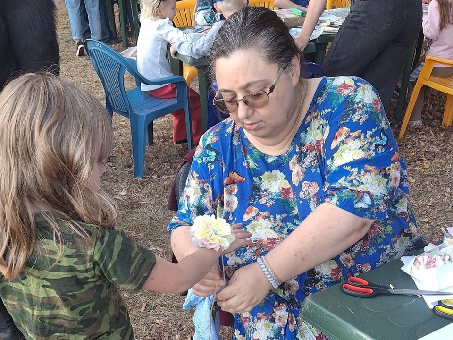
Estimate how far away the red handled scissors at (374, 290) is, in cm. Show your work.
Edges: (347, 278), (451, 295)
Real span across the view ≈ 29.2 cm
Span in pixels = √((451 − 347)² + (295 − 278)²) = 105 px
Focal length ≈ 480 px
Depth = focal length × real span ÷ span in pixels = 480 × 29.2 ÷ 105 = 133.5 cm
